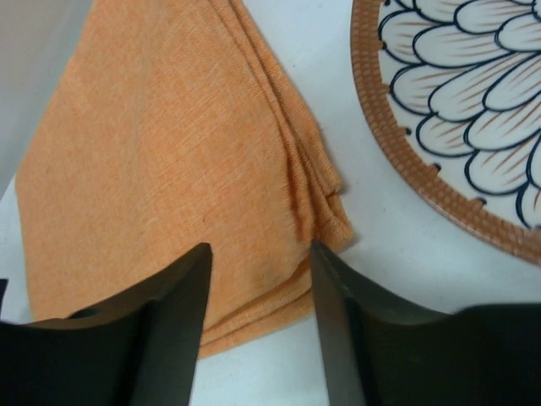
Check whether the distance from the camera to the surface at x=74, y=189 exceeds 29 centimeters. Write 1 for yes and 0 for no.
1
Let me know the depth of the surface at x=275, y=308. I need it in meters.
I'd estimate 0.195 meters.
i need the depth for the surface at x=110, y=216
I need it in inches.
Approximately 13.3 inches.
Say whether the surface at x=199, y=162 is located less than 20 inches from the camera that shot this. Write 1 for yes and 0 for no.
1
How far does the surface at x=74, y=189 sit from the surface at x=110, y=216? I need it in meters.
approx 0.097 meters
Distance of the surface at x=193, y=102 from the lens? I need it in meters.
Its depth is about 0.254 meters.
